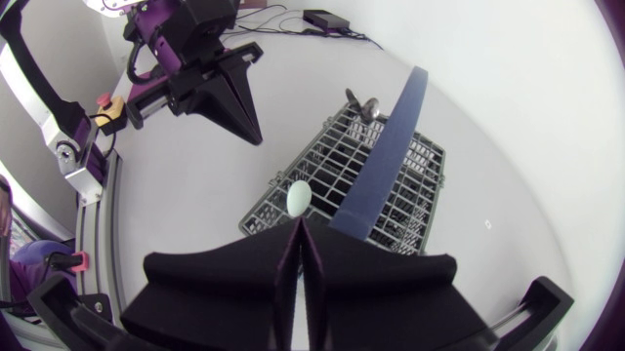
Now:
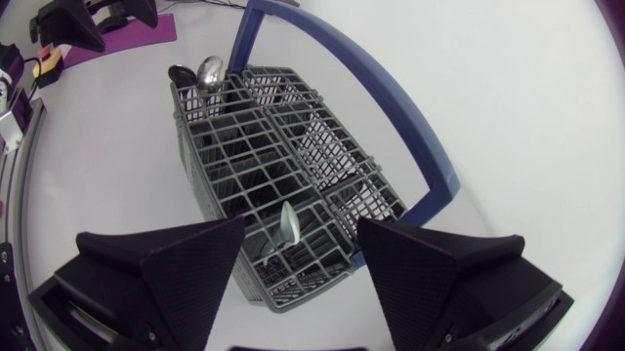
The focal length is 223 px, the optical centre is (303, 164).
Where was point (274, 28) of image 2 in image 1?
[336, 52]
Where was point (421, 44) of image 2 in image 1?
[476, 52]
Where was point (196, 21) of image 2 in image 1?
hidden
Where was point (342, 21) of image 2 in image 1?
[396, 36]
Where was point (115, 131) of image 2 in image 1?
[211, 179]
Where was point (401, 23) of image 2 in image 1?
[454, 33]
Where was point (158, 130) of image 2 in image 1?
[258, 175]
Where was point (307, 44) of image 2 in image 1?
[370, 65]
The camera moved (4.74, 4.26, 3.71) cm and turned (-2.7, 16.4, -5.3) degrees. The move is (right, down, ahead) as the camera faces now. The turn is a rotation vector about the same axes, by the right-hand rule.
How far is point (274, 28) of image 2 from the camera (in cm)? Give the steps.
In image 1: (336, 52)
Lens distortion: too large to triangulate
Depth ≈ 63.6 cm
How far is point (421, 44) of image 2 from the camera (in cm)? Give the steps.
In image 1: (476, 52)
Lens distortion: too large to triangulate
Depth ≈ 50.1 cm
